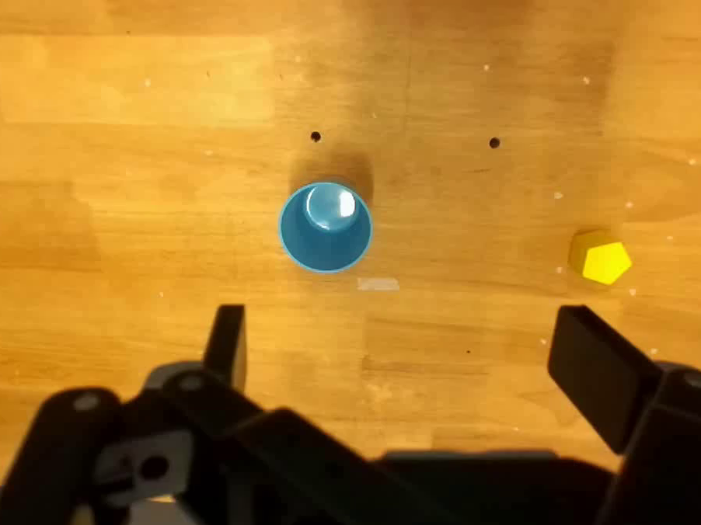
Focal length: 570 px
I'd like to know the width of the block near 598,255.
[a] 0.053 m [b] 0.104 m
a
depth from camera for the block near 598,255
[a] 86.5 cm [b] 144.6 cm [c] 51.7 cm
c
